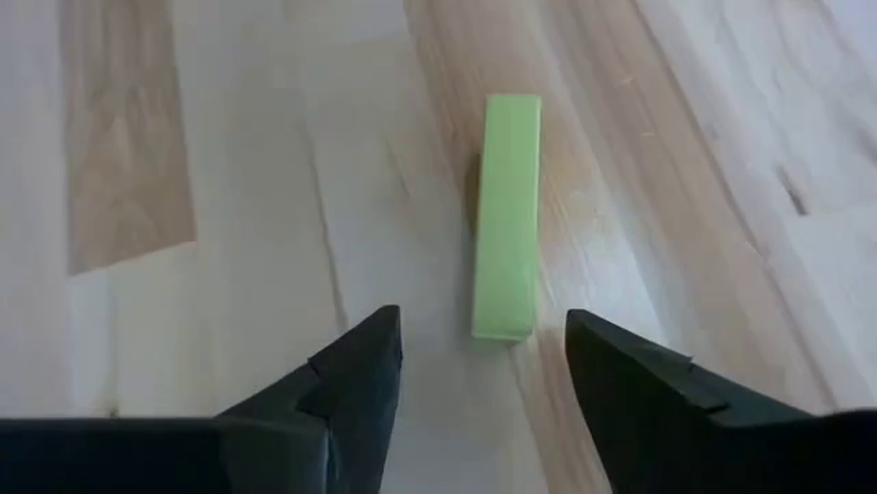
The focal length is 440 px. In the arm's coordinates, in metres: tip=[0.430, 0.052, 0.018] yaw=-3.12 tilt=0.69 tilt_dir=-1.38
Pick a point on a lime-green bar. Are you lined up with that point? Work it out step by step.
Lime-green bar: pixel (507, 251)
Spot straight below the gripper: (487, 326)
Error right in the picture ≈ 0.005 m
Error up in the picture ≈ 0.018 m
Picture right, in the arm's axes = (cos(yaw), sin(yaw)) = (cos(-3.12), sin(-3.12)) = (-1.000, -0.022)
Picture up, in the arm's axes = (-sin(yaw), cos(yaw)) = (0.022, -1.000)
Move = error right · picture right + error up · picture up = 0.005 · (-1.000, -0.022) + 0.018 · (0.022, -1.000) = (-0.005, -0.018) m
New position = tip + move = (0.430, 0.052) + (-0.005, -0.018) = (0.425, 0.034) m
Distance to move = √((-0.005)² + (-0.018)²) = 0.019 m
Lined up (within 0.02 m)? 0.019 < 0.02, so yes
